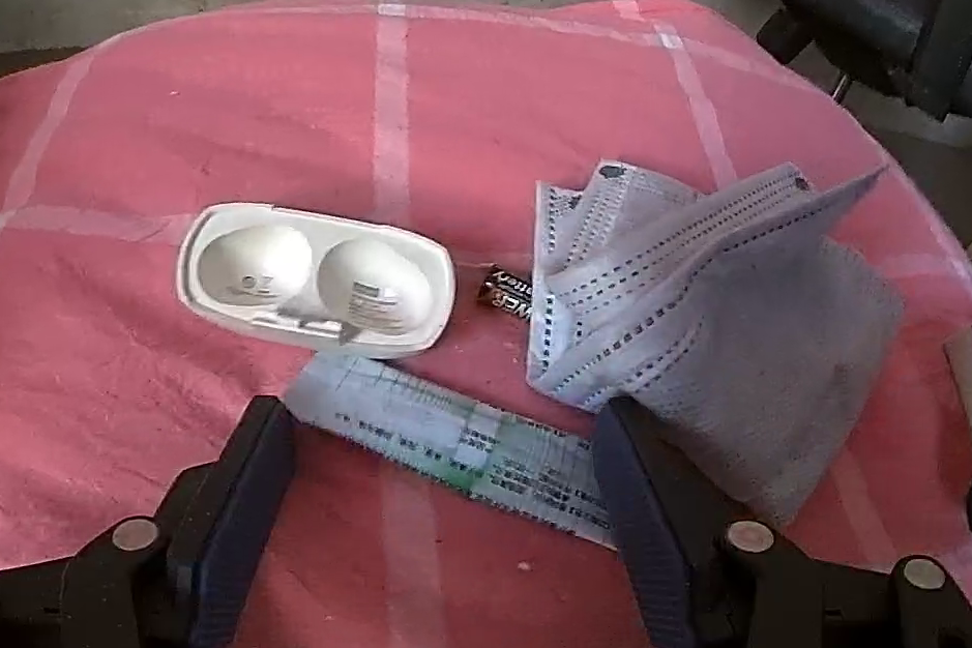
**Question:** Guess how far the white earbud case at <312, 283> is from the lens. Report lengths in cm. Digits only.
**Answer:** 13.1

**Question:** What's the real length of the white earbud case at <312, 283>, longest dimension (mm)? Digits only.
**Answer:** 60

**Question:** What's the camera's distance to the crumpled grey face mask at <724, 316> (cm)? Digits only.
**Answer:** 11.3

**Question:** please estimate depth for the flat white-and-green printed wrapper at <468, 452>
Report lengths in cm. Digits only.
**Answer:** 11.5

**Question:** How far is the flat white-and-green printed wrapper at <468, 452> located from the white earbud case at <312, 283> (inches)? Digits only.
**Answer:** 1.9

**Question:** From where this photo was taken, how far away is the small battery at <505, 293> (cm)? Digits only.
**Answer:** 14.3

